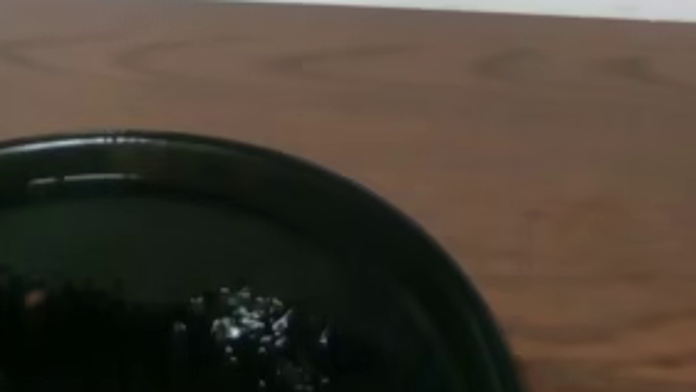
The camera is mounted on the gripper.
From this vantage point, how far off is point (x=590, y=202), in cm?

40.1

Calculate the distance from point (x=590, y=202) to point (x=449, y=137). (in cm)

9.0

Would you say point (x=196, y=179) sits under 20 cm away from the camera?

no

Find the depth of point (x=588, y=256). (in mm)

366

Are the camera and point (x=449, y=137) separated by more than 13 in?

yes

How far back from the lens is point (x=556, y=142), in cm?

44.8

